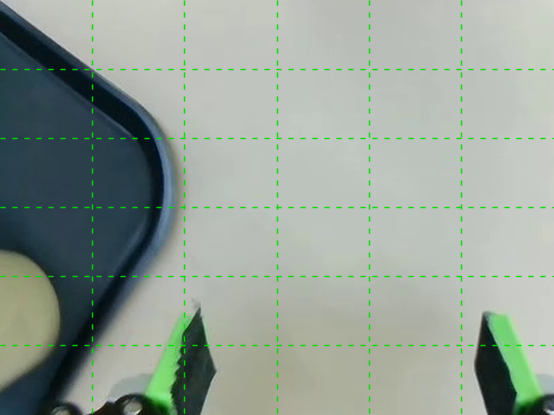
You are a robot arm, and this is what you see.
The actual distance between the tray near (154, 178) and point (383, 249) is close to 123 millimeters.
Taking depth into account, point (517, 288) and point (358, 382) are 101 millimeters apart.
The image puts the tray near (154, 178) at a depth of 247 millimeters.
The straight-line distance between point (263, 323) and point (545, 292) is 159 millimeters.
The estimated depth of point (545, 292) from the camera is 248 millimeters.
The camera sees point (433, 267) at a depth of 250 millimeters.
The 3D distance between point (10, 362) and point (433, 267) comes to 213 millimeters.
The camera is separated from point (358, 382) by 246 millimeters.
